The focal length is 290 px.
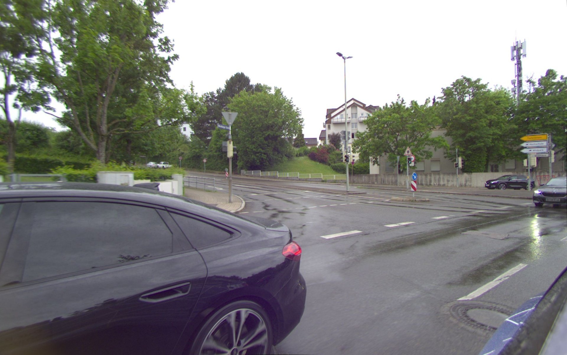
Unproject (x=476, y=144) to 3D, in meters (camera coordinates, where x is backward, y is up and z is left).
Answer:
(-35.11, 3.39, -23.52)

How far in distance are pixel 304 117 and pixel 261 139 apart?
971 cm

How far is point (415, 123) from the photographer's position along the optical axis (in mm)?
35927

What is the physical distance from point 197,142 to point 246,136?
61.5 feet

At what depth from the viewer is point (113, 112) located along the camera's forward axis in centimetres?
1906

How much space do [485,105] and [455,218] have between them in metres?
32.6

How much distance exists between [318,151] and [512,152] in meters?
34.9

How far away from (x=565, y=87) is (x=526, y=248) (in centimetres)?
2517

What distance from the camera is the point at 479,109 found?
112 ft

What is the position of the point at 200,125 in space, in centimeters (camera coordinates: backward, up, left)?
(-6705, 1073, 1801)

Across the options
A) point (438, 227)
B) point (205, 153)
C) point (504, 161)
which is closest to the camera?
point (438, 227)

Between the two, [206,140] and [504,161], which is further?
[206,140]

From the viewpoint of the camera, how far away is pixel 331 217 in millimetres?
10181

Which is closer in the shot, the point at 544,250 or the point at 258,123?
the point at 544,250

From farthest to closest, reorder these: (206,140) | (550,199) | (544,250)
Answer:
(206,140) → (544,250) → (550,199)

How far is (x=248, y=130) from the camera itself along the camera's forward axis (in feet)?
162

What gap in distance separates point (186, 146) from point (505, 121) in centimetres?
6241

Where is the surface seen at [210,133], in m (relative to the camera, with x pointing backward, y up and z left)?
(-70.67, 9.41, 16.76)

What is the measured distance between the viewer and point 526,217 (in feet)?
34.7

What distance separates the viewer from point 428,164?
44817 mm

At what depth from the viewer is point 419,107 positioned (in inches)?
1427

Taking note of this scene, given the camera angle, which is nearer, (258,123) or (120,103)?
(120,103)

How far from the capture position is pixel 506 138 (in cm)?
3812
